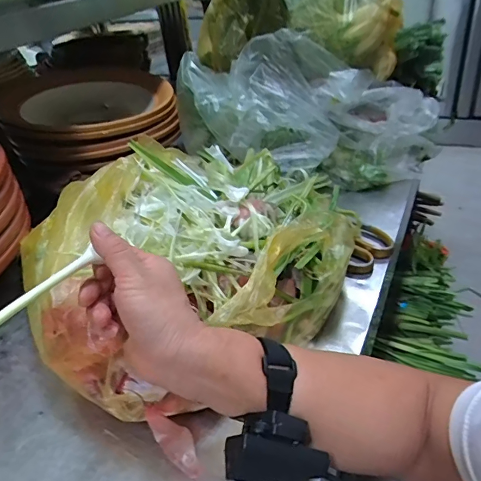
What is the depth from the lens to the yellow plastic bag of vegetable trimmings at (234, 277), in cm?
50.7
